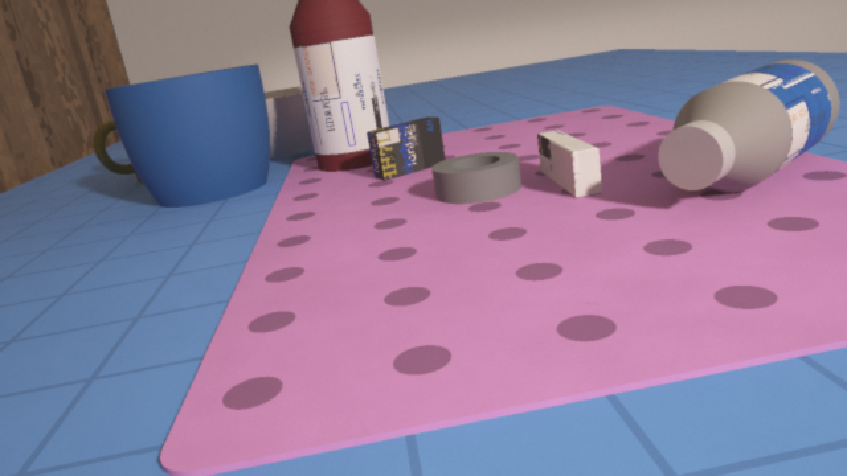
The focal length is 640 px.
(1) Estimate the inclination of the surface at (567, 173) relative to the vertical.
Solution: 0 deg.
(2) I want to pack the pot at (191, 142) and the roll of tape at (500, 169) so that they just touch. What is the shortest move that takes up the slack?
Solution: 178 mm.
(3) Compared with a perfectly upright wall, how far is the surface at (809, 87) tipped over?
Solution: 36 deg.
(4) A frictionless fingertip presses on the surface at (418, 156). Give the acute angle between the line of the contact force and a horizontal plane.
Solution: 0 deg.
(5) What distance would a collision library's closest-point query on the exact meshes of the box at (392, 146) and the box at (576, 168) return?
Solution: 99 mm.
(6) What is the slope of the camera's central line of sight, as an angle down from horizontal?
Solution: 18 deg.
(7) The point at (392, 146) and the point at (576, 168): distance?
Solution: 166 mm.
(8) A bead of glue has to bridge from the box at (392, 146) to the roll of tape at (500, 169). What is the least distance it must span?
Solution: 69 mm.
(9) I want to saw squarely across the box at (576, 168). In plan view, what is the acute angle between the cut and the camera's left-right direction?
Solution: 2 deg.
